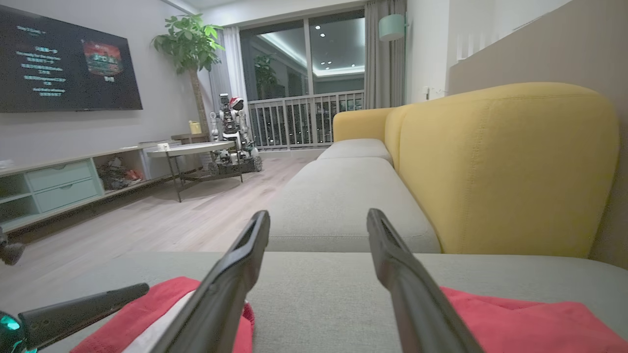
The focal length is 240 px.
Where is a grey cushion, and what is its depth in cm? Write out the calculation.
Location: (319, 207)
Edge pixels: (271, 204), (417, 205)
Span in the image = sqrt((417 - 271)**2 + (205 - 204)**2) = 146 px
True span ~ 48.8 cm
Distance = focal length * true span / span in the image = 240 * 48.8 / 146 = 80.2 cm
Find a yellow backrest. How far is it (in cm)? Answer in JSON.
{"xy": [509, 147], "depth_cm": 48.0}
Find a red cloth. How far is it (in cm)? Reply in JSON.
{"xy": [515, 326], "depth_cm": 22.7}
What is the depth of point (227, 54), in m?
3.84
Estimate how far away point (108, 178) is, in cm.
220.3
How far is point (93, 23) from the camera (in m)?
2.14
